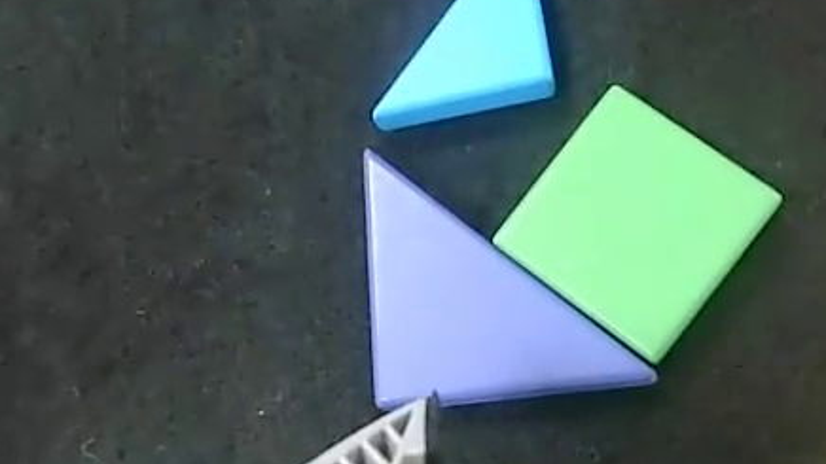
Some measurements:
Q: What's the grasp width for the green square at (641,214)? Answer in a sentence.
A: A grasp on the green square at (641,214) requires a jaw opening of about 3.4 cm.
